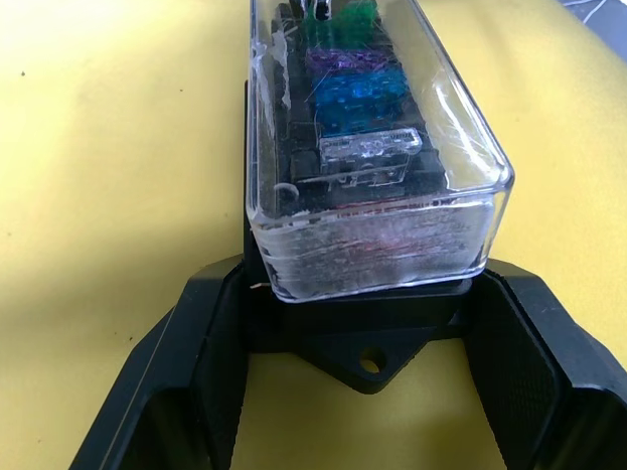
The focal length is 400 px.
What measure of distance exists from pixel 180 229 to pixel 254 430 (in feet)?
0.188

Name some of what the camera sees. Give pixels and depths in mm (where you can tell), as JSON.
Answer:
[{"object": "clear cover", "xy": [381, 114]}, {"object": "small fuses", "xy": [358, 92], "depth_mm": 91}]

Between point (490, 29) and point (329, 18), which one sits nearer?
point (329, 18)

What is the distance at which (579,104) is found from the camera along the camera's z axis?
0.139 m

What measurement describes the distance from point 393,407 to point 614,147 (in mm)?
110

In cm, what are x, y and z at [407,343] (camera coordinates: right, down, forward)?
(1.9, 2.2, 8.1)

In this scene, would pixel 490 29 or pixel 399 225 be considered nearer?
pixel 399 225

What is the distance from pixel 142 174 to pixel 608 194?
0.142 m

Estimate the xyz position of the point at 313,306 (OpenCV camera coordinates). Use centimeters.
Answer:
(0.0, 1.4, 7.7)

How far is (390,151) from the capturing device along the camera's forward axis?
0.075 m

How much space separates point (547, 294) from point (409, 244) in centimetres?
2.6

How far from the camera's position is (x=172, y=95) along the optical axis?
0.151 metres

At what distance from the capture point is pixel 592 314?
0.096 m

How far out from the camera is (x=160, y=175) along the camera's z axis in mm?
126

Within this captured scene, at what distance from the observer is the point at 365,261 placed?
0.235 ft

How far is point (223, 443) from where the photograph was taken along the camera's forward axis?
69 mm

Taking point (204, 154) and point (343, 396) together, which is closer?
point (343, 396)

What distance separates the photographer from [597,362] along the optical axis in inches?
2.35
